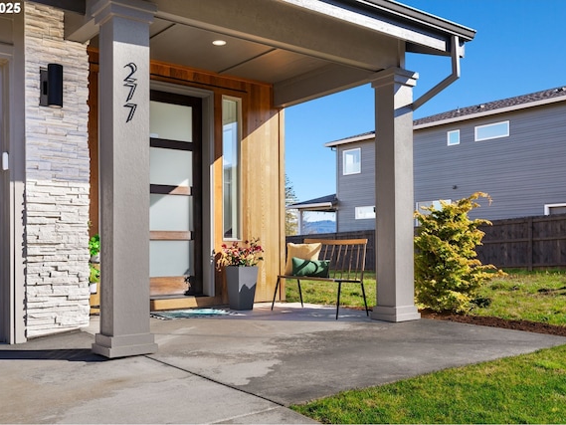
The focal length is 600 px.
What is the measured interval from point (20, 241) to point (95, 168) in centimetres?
145

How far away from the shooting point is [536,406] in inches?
116

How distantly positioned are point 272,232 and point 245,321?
2.00 metres

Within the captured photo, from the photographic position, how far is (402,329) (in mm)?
5287

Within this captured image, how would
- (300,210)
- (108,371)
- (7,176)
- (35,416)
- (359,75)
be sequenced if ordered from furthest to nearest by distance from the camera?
(300,210), (359,75), (7,176), (108,371), (35,416)

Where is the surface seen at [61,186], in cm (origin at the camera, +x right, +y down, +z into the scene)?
(-188, -22, 510)

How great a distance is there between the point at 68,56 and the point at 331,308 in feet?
12.9

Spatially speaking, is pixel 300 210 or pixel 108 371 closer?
pixel 108 371

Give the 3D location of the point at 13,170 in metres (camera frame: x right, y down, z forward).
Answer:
(-2.15, -0.33, 4.81)

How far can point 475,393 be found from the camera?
10.3 ft

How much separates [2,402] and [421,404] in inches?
82.2

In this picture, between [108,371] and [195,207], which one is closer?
[108,371]

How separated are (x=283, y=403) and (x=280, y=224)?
485cm

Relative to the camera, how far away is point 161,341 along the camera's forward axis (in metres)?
4.67

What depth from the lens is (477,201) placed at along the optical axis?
1714 cm

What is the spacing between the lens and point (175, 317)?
20.2 feet

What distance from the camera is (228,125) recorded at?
738 cm

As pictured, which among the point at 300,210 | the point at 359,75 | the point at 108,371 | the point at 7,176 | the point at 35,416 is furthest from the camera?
the point at 300,210

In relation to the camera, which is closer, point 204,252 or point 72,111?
point 72,111

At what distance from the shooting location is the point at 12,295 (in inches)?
189

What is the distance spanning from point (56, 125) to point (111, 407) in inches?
116

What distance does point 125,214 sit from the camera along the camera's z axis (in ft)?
13.7

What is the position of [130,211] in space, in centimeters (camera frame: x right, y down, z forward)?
(-106, -1, 420)
